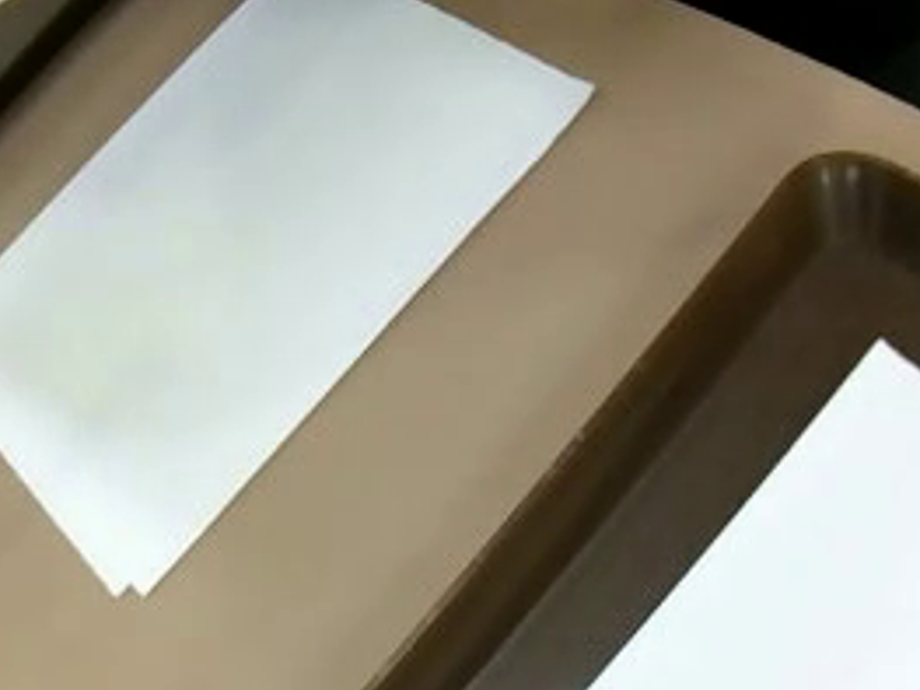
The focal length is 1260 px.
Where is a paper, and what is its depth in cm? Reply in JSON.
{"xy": [159, 334], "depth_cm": 57.8}
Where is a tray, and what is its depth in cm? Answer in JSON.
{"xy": [858, 257], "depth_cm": 44.8}
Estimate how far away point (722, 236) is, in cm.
48.1
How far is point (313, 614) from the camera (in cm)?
49.0
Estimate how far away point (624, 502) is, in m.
0.451
